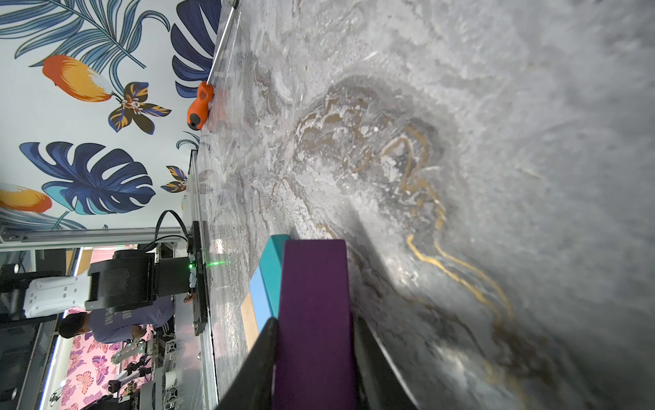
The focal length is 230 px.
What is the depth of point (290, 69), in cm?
16.0
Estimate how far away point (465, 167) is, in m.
0.069
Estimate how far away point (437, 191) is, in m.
0.076
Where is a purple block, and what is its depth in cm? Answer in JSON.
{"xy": [315, 360], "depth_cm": 7.2}
